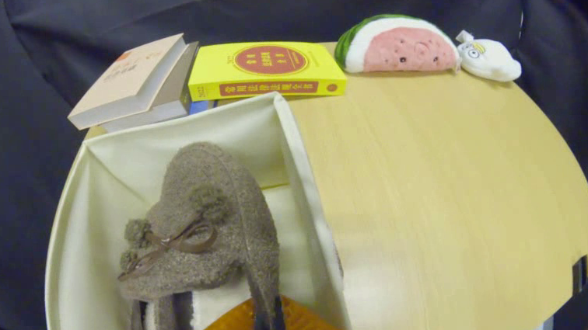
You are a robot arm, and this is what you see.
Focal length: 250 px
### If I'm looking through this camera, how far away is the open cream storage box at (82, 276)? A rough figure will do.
12 centimetres

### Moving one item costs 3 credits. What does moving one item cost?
Moving one item costs 3 credits.

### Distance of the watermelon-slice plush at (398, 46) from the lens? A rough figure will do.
41 centimetres

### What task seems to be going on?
Items on a table seem to be getting sorted or packed into an open container.

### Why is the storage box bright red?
The storage box isn't red; it is cream.

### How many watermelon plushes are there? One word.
One

